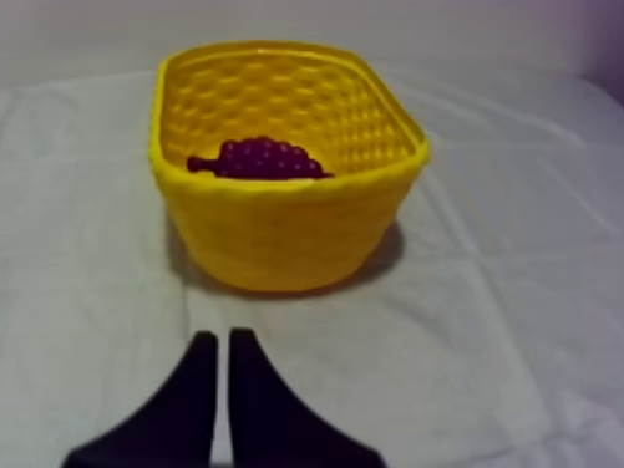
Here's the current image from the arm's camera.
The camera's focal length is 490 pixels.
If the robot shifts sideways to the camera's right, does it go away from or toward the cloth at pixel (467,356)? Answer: toward
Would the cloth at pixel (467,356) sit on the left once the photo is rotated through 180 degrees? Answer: yes
